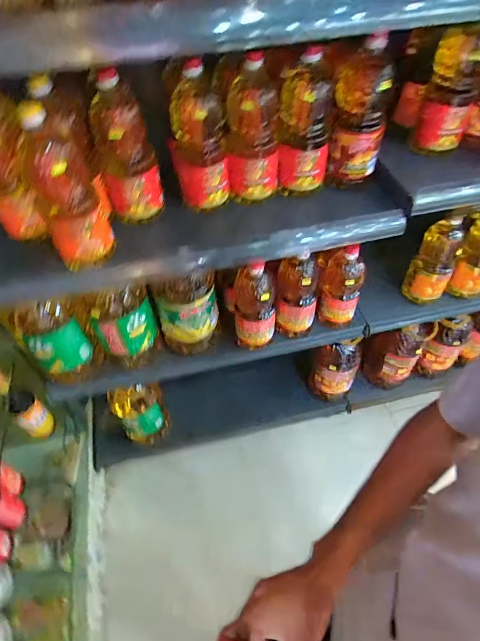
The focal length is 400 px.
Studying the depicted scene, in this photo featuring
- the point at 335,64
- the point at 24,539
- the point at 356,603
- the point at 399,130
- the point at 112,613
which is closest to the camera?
the point at 356,603

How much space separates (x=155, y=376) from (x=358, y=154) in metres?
0.769

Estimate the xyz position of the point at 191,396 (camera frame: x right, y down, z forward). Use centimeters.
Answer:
(-16.6, 26.0, 135.4)

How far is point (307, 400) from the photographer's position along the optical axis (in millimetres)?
1384

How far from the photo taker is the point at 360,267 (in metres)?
0.981

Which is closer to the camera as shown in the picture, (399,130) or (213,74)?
(213,74)

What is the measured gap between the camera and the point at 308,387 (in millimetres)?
1338

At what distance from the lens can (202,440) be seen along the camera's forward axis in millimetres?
1461

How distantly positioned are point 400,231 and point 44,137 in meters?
0.684

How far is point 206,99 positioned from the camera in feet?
2.346

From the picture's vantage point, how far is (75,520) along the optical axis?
3.892ft

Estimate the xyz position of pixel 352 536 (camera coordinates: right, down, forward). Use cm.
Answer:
(13.0, 24.9, 45.8)

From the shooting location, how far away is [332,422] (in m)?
1.513

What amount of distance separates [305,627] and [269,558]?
125.5cm

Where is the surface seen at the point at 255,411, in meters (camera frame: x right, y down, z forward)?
(0.055, 0.322, 1.400)

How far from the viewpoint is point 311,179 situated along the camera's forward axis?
0.849m

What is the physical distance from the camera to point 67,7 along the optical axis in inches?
22.23

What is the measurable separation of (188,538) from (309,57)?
154.0cm

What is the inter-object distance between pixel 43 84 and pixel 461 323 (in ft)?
3.963

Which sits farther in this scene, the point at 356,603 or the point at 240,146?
the point at 240,146

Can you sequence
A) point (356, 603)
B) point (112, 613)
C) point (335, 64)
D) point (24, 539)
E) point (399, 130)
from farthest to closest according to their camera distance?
point (112, 613), point (24, 539), point (399, 130), point (335, 64), point (356, 603)

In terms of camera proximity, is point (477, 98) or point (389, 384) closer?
point (477, 98)

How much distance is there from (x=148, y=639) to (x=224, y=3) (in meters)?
1.673
